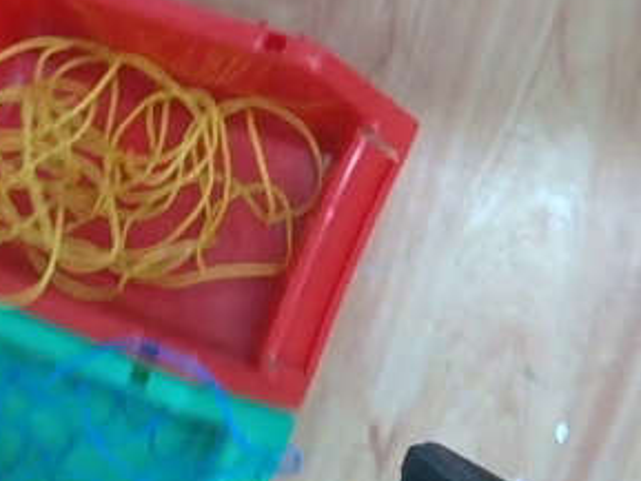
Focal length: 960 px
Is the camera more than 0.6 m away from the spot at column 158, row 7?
No
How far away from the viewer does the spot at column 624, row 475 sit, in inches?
15.8 in
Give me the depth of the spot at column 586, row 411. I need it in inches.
15.9 in
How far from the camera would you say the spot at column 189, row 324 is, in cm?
39.4 cm
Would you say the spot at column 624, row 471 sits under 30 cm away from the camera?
No
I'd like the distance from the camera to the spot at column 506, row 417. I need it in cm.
40.2 cm
